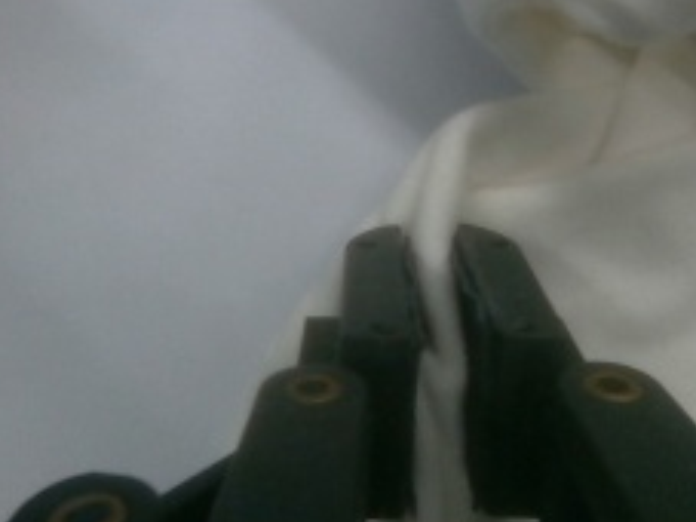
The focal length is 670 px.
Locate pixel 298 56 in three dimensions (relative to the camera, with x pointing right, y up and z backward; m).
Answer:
(-0.009, 0.040, -0.129)

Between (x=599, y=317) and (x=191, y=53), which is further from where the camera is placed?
(x=191, y=53)

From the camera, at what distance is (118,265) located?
12.3 centimetres

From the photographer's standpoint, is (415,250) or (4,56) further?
(4,56)

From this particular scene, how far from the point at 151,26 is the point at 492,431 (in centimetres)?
10.1

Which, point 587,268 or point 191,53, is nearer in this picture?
point 587,268

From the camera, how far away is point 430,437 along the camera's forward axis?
87 mm

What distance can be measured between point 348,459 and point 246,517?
11 millimetres

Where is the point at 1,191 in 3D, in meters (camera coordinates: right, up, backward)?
(-0.066, 0.013, -0.127)

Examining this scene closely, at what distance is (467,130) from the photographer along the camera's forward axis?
0.339ft

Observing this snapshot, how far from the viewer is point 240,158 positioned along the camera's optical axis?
0.412 ft

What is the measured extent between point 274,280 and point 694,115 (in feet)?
0.259

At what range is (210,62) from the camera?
0.129 metres

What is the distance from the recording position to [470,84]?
11.0 centimetres

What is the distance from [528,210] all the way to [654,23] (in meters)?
0.034

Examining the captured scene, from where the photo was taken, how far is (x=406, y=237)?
0.334 feet

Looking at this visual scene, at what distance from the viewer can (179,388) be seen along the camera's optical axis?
0.117 metres

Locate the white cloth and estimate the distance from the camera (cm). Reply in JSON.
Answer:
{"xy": [666, 268], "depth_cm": 10.5}
